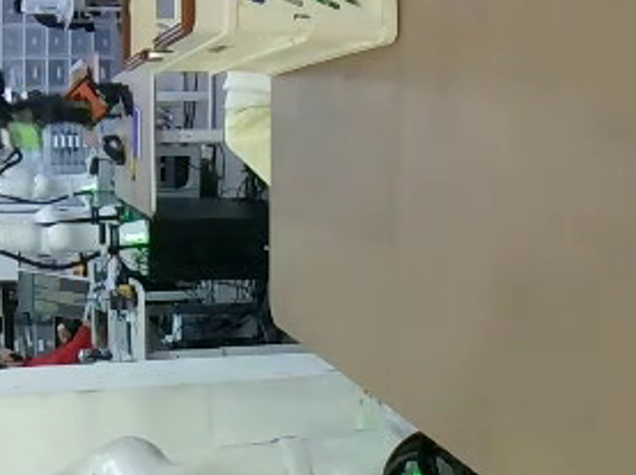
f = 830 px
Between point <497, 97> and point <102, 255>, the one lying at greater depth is point <102, 255>.
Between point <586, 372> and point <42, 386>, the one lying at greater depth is point <42, 386>.
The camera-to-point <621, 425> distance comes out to 494 millimeters.
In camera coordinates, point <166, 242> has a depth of 2694 millimeters.
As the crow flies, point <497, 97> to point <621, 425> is 265 millimeters.
